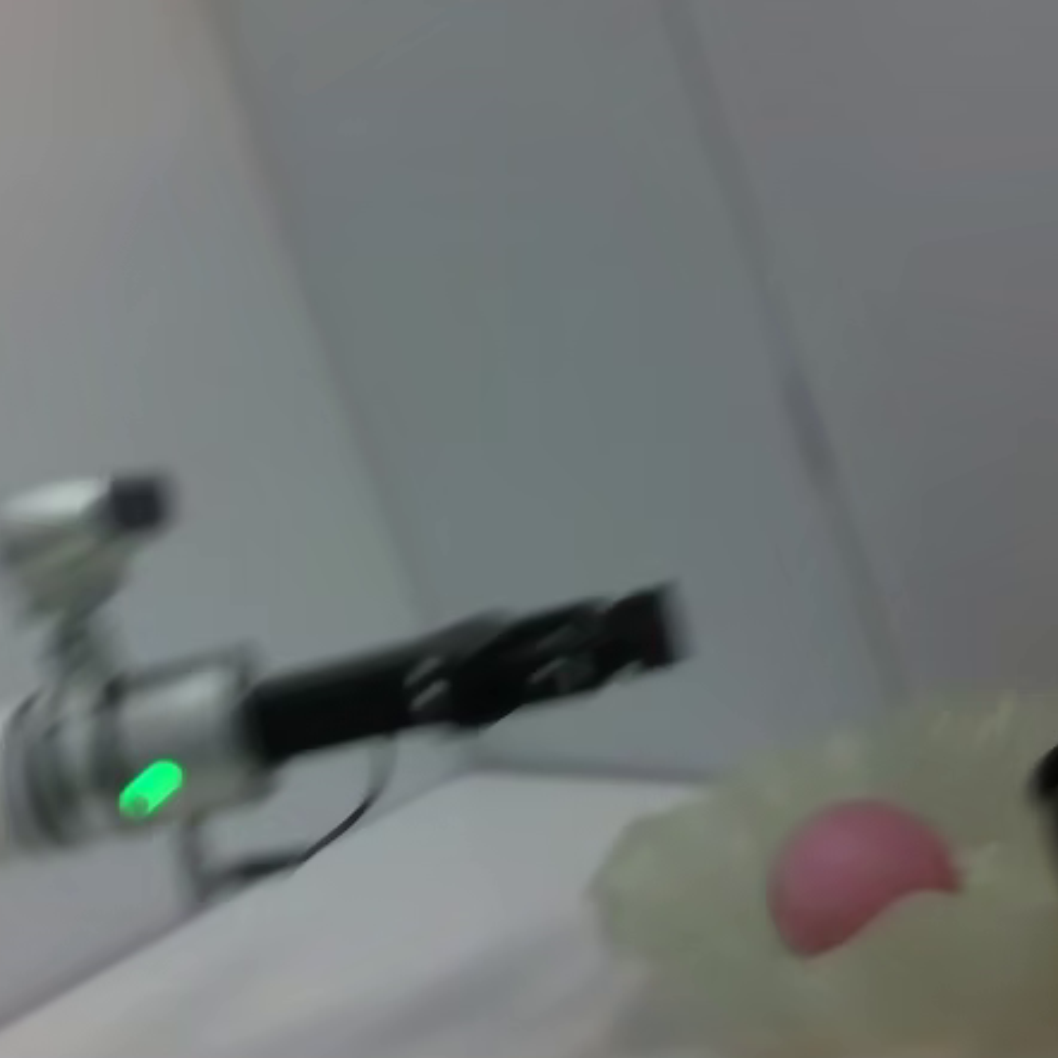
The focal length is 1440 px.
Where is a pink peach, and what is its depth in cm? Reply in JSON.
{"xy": [858, 877], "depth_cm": 53.8}
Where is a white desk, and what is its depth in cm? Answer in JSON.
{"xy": [331, 992], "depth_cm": 70.7}
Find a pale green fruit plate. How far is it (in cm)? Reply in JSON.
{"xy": [714, 929], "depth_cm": 53.8}
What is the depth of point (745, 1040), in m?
0.515
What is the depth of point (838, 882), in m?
0.542
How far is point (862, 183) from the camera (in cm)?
58.8
